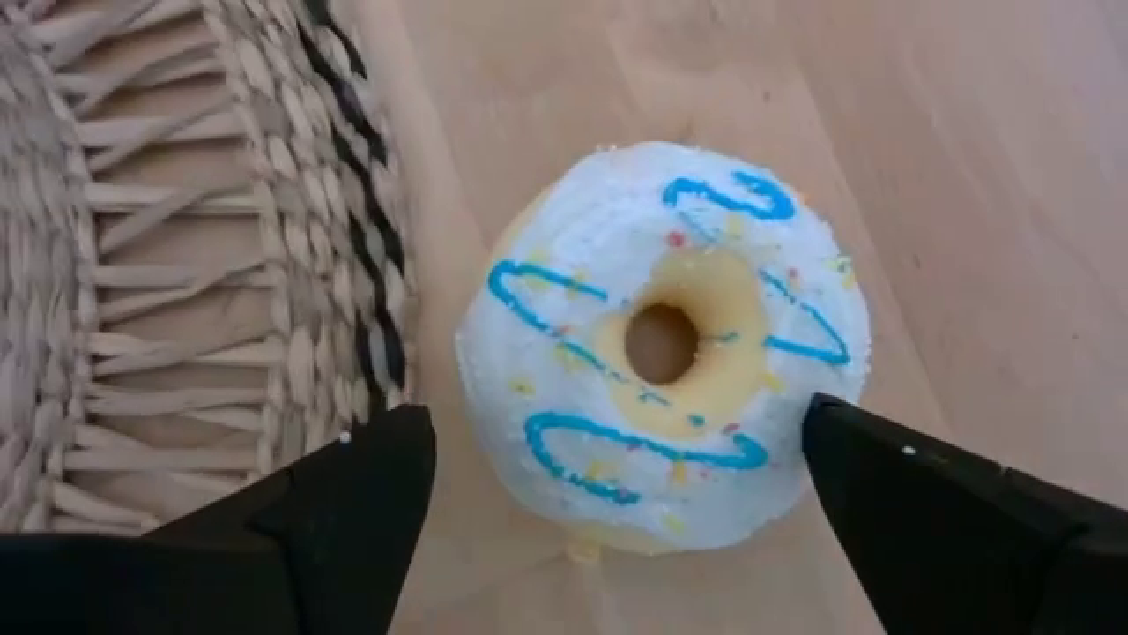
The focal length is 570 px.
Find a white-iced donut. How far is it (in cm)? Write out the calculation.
Position in the image: (656, 464)
Opposite edges: (559, 522), (767, 171)
Apparent size = √((767 − 559)² + (522 − 171)²) = 408 px
True size ≈ 7.6 cm
Depth = focal length × true size / apparent size = 570 × 7.6 / 408 = 10.6 cm
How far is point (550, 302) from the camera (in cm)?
10.0
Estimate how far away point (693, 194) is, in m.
0.11
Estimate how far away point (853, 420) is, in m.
0.09
